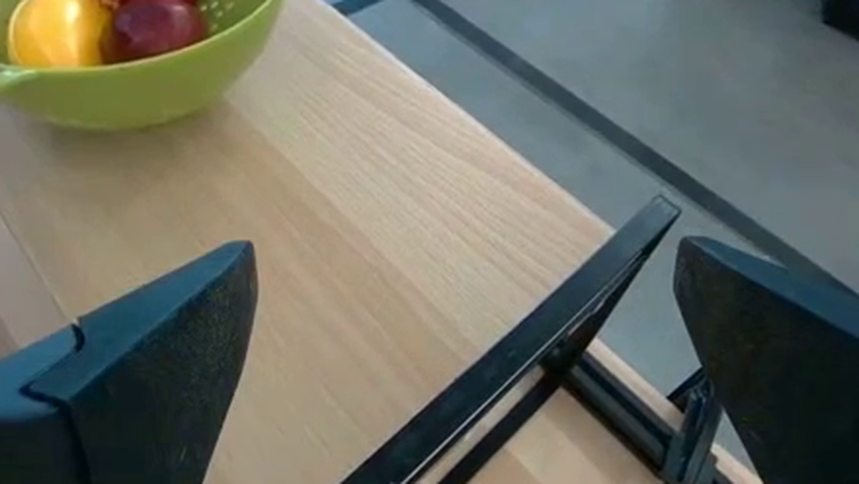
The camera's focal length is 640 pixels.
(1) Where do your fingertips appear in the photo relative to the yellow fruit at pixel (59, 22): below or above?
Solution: below
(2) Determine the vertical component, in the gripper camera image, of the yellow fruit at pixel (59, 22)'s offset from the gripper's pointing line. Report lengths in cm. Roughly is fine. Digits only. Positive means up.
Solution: +2
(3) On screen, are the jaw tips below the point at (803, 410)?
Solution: no
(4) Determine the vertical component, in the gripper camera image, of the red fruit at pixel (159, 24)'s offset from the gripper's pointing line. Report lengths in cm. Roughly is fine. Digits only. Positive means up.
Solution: +2
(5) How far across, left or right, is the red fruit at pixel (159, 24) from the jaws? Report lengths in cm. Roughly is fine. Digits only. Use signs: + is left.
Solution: +12
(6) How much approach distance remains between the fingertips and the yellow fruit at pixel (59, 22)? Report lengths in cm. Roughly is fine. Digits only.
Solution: 18
